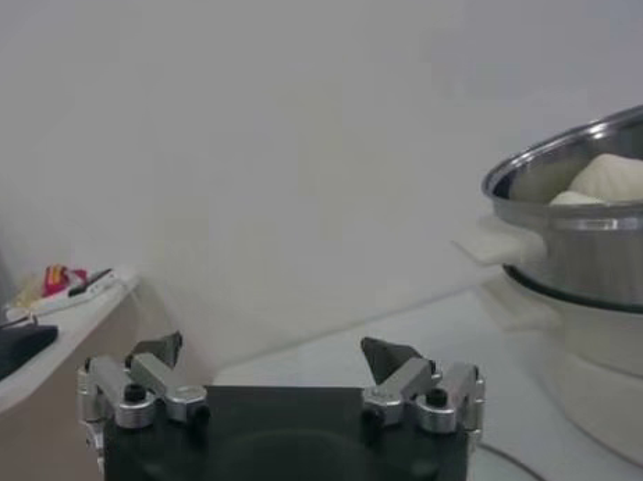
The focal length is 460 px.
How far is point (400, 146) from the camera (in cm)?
66.5
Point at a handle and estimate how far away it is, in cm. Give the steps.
Pixel: (496, 242)
Edge pixels: (467, 232), (535, 259)
Size in the image = sqrt((535 - 467)^2 + (259 - 232)^2) = 73 px
Actual size ≈ 5.8 cm
Depth = focal length * actual size / size in the image = 460 * 5.8 / 73 = 36.5 cm
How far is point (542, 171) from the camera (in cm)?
45.5
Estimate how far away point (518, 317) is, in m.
0.365
